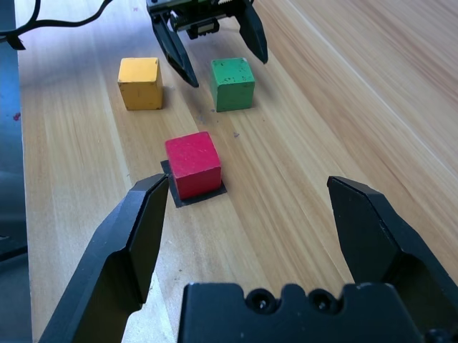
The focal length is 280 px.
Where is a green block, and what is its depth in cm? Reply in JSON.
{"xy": [232, 78], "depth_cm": 29.5}
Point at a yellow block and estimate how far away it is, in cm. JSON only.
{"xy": [139, 78], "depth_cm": 28.2}
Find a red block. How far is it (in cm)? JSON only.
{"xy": [195, 161], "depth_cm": 23.8}
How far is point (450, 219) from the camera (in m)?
0.260
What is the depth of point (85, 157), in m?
0.276
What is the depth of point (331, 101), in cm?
34.1
